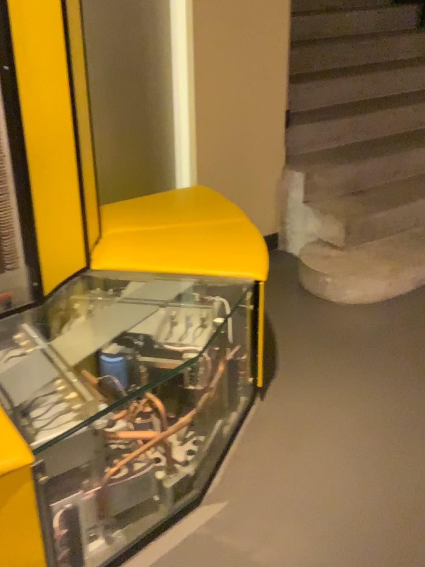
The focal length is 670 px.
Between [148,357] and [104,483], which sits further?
[148,357]

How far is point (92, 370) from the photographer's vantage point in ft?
5.99

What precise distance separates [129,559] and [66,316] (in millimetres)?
732

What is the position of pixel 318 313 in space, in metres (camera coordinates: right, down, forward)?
(0.46, 0.13, 2.97)

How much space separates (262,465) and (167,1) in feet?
6.55

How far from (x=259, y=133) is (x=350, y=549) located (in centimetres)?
203

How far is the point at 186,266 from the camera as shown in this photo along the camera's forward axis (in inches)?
88.1

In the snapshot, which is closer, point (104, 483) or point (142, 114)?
point (104, 483)

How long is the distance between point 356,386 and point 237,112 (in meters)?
1.44

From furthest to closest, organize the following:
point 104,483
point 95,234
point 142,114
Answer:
point 142,114 → point 95,234 → point 104,483

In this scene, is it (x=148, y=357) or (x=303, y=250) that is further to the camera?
(x=303, y=250)

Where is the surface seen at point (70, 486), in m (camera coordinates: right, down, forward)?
(-0.34, 0.48, 1.62)

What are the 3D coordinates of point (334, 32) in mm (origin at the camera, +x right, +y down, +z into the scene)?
(869, -1775, 4706)

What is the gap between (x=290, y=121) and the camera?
375cm

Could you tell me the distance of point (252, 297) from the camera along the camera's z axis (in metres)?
2.29

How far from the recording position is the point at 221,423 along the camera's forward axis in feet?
7.12

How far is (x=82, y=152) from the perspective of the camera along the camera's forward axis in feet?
6.83

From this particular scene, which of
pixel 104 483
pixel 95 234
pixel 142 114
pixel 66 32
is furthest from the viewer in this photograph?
pixel 142 114

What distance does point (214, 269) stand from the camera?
223 centimetres

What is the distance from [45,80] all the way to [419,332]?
1.80 metres

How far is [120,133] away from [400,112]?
194 centimetres

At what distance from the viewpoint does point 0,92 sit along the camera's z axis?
5.70 ft

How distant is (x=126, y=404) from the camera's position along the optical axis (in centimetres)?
188
